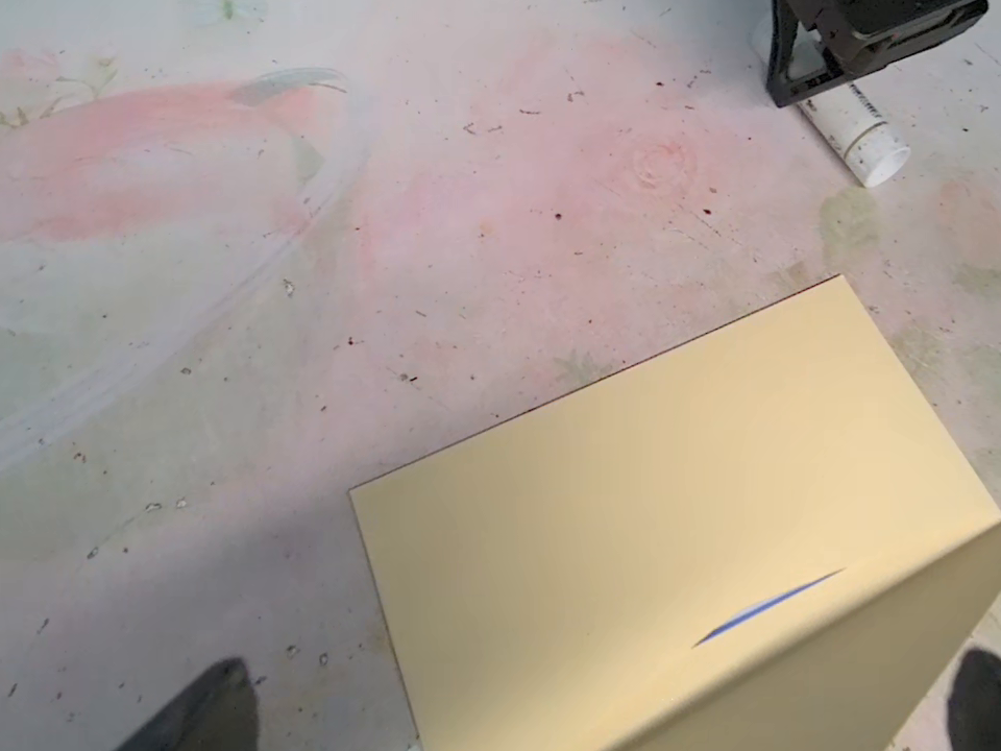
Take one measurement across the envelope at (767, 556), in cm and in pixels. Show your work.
Actual size: about 22.2 cm
Endpoints: (412, 713), (972, 467)
Size in the image = sqrt((972 - 412)^2 + (713 - 467)^2) = 612 px
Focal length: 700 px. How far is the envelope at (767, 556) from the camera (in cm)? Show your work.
Depth = focal length * actual size / size in the image = 700 * 22.2 / 612 = 25.4 cm
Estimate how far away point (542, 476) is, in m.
0.263
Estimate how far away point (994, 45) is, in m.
0.401
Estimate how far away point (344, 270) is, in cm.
29.8
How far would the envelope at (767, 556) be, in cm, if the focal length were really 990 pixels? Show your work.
Depth = focal length * actual size / size in the image = 990 * 22.2 / 612 = 35.9 cm
